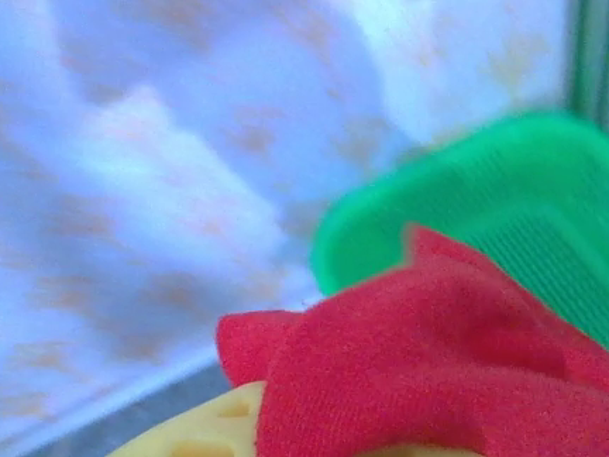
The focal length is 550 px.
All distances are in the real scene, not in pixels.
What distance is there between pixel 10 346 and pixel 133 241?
0.543 ft

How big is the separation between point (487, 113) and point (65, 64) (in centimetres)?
34.6

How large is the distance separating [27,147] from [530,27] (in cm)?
38.4

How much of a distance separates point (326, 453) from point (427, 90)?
0.41 metres

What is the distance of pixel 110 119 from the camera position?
1.193ft

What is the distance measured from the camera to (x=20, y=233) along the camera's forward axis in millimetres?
409

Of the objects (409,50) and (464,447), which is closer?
(464,447)

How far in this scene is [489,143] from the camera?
0.49 metres

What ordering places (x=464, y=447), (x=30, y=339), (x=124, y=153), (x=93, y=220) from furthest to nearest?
1. (x=30, y=339)
2. (x=93, y=220)
3. (x=124, y=153)
4. (x=464, y=447)

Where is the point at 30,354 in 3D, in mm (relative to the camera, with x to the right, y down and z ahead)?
(-260, 120, 519)

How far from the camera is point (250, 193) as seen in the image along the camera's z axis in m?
0.46

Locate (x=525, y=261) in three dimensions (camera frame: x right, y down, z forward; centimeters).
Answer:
(20.4, 3.0, 51.6)

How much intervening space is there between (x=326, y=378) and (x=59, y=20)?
11.90 inches

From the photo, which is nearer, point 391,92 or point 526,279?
point 391,92

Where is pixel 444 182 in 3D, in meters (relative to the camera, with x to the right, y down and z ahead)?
(0.127, -0.042, 0.501)

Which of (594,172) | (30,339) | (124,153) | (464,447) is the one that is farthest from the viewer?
(30,339)

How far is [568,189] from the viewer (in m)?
0.51

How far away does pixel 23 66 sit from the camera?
31.7 centimetres

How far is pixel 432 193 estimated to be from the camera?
1.659ft

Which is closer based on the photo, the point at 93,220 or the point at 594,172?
the point at 93,220

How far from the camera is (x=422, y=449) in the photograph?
71mm

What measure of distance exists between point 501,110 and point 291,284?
26.4cm

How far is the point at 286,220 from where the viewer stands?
50.2 centimetres
